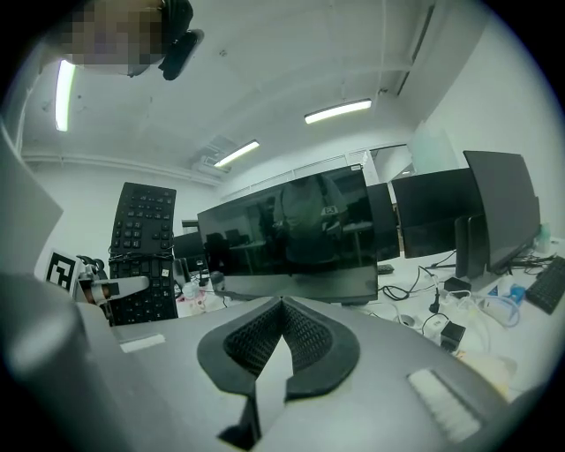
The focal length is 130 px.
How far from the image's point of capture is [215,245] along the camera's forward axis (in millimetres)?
486

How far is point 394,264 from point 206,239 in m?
0.992

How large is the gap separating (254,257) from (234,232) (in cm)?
11.1

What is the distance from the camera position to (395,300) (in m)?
0.367

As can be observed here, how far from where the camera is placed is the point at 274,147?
10.203 feet

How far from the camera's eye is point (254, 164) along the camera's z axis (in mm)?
3342

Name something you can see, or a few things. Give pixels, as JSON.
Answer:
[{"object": "upright keyboard", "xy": [141, 252]}]

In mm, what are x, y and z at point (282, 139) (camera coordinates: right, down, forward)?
(-16, -2234, 3014)

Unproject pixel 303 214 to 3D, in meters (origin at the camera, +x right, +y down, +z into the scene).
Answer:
(0.055, -0.038, 0.352)

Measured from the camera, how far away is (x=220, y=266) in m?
0.489

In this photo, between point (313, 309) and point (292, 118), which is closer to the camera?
point (313, 309)

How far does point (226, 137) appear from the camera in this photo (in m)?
2.774

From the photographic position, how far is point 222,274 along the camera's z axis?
1.605ft

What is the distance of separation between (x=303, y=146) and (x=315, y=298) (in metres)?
3.300

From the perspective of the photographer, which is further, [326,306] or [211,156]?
[211,156]

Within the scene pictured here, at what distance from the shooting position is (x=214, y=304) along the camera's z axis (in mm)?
605

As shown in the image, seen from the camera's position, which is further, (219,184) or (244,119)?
(219,184)

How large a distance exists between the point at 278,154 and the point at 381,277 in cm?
333.2
